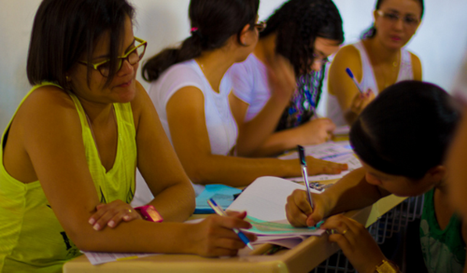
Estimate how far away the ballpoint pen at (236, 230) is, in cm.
260.1
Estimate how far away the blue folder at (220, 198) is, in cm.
284.2
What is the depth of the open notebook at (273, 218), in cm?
272.3
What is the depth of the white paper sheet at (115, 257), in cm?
258.7
